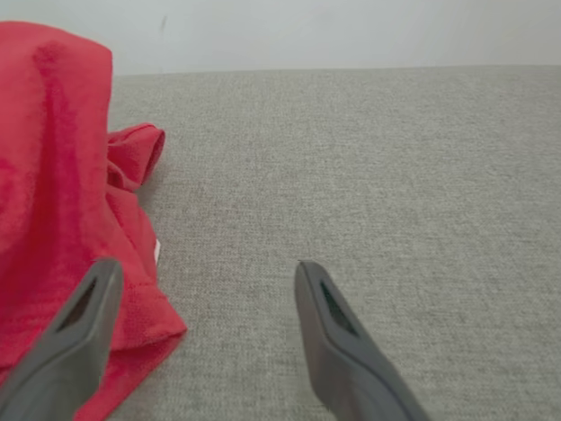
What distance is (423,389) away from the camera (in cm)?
13.3

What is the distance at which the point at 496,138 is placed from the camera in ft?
0.813

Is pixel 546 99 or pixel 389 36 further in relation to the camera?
pixel 389 36

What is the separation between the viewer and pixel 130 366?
12.5cm

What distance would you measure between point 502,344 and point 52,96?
15.5 centimetres

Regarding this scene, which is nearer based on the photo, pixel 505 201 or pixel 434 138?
pixel 505 201

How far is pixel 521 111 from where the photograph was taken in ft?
0.923

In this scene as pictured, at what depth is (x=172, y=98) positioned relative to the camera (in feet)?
0.928

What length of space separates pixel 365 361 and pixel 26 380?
0.057m

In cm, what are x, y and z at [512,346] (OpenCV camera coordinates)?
(7.0, 4.2, 14.6)

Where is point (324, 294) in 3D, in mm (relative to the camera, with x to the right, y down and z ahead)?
(9, 18, 95)

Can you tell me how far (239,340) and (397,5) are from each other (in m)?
0.450

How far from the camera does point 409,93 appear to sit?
30.0 centimetres

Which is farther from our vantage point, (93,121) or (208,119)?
(208,119)

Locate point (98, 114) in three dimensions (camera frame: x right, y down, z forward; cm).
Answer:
(-5.4, -2.9, 12.5)

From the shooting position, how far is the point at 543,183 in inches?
8.49

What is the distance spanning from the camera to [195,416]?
0.120m

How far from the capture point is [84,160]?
11.9 cm

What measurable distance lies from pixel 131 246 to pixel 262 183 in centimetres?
8.2

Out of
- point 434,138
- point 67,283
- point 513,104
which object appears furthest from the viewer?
point 513,104

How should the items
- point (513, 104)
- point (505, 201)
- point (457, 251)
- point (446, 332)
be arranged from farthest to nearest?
point (513, 104), point (505, 201), point (457, 251), point (446, 332)

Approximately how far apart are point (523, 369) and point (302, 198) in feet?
0.318

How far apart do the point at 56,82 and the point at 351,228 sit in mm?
119
